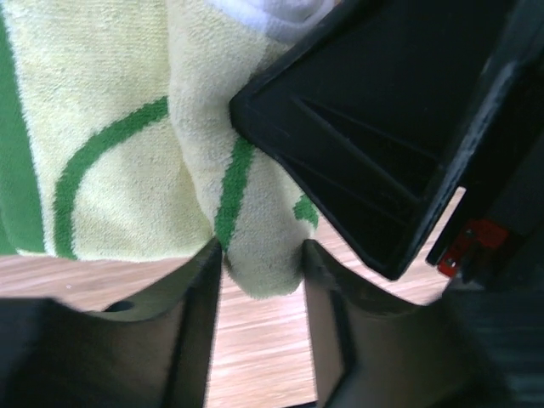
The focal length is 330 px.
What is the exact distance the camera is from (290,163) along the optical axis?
0.348ft

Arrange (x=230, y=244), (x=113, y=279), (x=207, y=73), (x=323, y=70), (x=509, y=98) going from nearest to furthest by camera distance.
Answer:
(x=509, y=98) → (x=323, y=70) → (x=207, y=73) → (x=230, y=244) → (x=113, y=279)

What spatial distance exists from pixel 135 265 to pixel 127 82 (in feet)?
0.33

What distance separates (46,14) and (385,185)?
127mm

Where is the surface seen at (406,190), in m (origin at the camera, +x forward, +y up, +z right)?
(0.068, 0.003, 0.027)

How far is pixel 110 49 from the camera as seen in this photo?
12.2cm

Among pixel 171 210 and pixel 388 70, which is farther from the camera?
pixel 171 210

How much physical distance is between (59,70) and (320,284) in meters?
0.12

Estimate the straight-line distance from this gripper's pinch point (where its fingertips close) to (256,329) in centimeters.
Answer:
9.3

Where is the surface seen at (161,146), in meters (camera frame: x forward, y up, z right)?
(0.139, 0.025, -0.046)

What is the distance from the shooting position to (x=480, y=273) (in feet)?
0.21

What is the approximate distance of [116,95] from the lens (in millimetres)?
127

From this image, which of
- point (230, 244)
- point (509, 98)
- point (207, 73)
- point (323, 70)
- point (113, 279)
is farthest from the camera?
point (113, 279)

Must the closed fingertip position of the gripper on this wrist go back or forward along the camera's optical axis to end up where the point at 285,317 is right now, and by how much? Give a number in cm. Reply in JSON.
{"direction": "forward", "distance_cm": 6.6}

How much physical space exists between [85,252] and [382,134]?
137 mm

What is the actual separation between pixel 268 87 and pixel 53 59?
0.08 metres

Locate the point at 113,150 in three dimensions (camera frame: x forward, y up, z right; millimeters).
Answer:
(136, 23, -65)

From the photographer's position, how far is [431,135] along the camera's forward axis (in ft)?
0.22

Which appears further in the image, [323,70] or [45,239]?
[45,239]

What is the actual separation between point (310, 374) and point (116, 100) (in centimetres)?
22.1

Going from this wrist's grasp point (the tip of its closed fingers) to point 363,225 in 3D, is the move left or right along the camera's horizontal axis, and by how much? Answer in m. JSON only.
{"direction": "right", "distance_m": 0.027}

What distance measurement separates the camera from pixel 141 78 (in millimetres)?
127

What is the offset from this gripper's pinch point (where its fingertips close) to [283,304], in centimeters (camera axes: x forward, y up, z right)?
(6.0, -4.4, 1.0)

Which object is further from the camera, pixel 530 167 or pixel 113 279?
pixel 113 279

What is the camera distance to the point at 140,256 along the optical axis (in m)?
0.15

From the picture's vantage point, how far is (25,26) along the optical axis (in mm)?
116

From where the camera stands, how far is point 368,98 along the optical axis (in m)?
0.08
